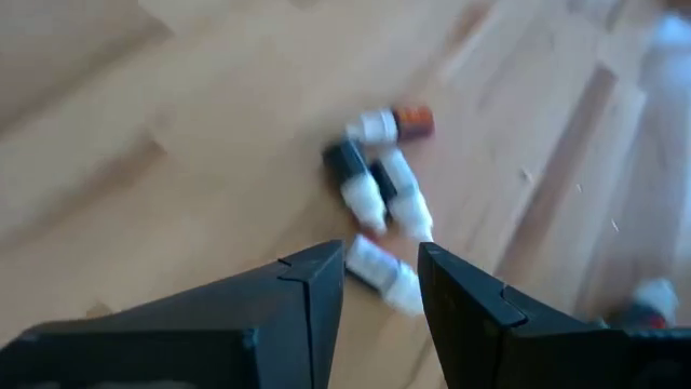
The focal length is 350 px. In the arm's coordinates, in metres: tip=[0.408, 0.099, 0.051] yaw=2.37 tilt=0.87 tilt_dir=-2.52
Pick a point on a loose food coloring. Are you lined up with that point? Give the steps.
Loose food coloring: at (377, 195)
Where the gripper would land if lowered straight down: (349, 292)
Offset right in the picture ~ 0.010 m
Offset up in the picture ~ 0.042 m
Picture right, in the arm's axes = (cos(yaw), sin(yaw)) = (cos(2.37), sin(2.37)) = (-0.717, 0.697)
Picture up, in the arm's axes = (-sin(yaw), cos(yaw)) = (-0.697, -0.717)
Move = offset right * picture right + offset up * picture up = 0.010 * (-0.717, 0.697) + 0.042 * (-0.697, -0.717) = (-0.036, -0.023) m
New position = tip + move = (0.408, 0.099) + (-0.036, -0.023) = (0.372, 0.076) m
Length of the move = sqrt((-0.036)**2 + (-0.023)**2) = 0.043 m
Lined up (within 0.02 m)? 0.043 >= 0.02, so no
